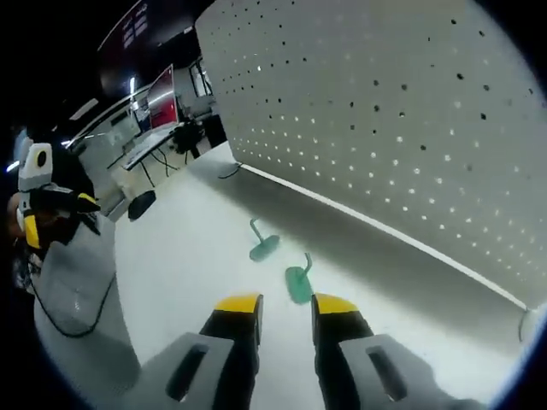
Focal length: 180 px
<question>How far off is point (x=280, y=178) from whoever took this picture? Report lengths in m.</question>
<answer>0.321</answer>
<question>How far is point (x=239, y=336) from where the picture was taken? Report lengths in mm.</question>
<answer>61</answer>
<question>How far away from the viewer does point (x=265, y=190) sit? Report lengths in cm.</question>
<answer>32.2</answer>
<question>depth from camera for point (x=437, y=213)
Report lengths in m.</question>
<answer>0.142</answer>
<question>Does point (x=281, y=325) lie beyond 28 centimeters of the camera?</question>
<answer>no</answer>
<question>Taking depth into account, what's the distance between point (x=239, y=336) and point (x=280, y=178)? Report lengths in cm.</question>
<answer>28.3</answer>
